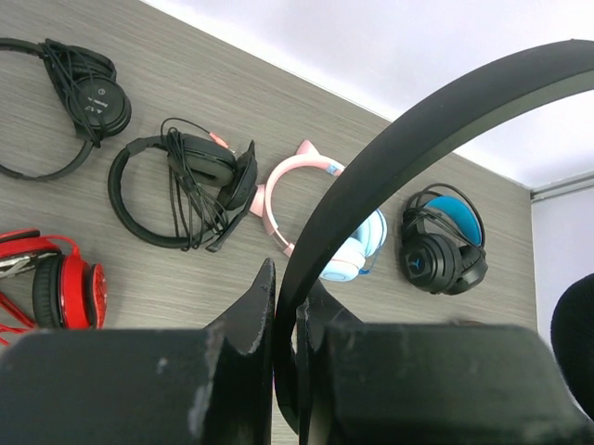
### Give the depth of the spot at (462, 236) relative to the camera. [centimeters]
65.5

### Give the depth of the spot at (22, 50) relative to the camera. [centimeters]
40.4

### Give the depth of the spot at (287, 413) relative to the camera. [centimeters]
11.9

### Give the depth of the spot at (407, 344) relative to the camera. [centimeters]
3.4

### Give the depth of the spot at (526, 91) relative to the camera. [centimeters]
7.1

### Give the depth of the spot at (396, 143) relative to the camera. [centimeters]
8.1

